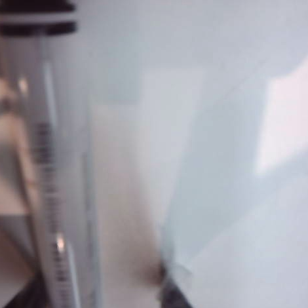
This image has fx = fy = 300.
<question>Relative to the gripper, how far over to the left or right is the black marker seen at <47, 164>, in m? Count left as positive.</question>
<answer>+0.012</answer>
